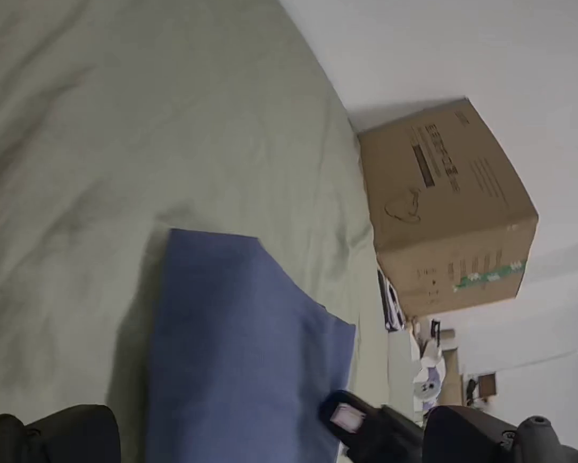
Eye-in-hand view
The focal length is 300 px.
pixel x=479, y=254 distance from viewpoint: 79.9 centimetres.
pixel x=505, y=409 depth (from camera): 210.3 centimetres.
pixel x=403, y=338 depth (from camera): 72.9 centimetres.
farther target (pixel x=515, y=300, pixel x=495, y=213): Pixel x=515, y=300.
